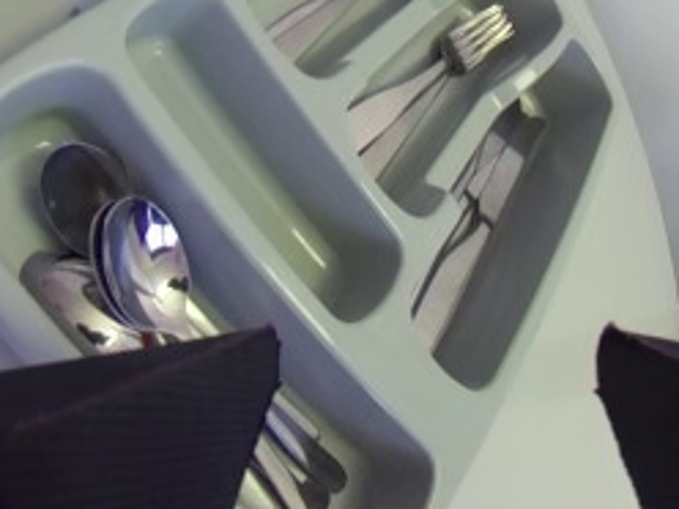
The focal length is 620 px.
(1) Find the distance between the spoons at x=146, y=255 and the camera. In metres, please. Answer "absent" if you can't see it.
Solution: Around 0.177 m
